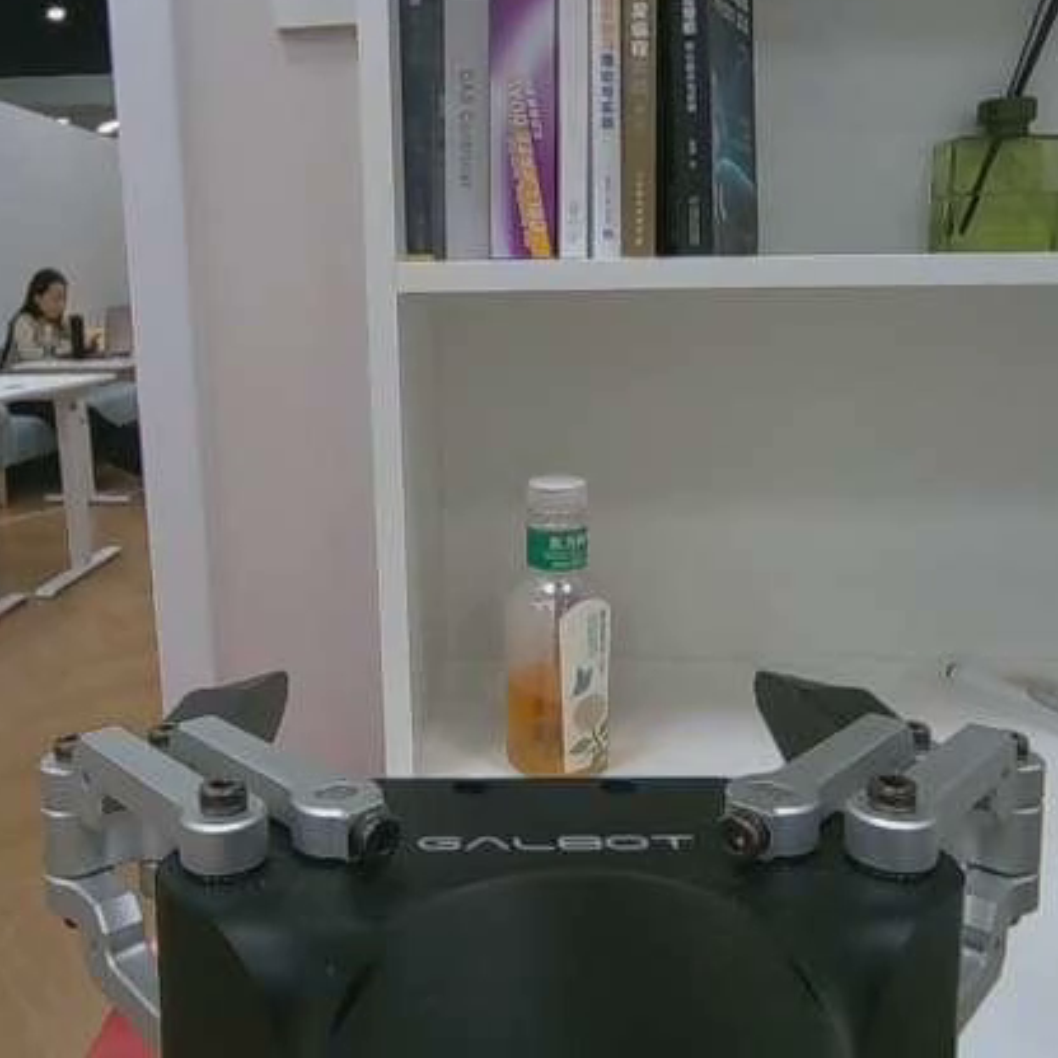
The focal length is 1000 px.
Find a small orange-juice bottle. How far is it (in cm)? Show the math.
Position in the image: (558, 662)
Endpoints: (507, 625), (611, 625)
Span in the image = 611 - 507 = 104 px
Real span ~ 6.9 cm
Depth = focal length * real span / span in the image = 1000 * 6.9 / 104 = 66.3 cm
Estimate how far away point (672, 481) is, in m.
0.855
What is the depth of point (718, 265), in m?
0.589
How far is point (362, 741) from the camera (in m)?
0.917
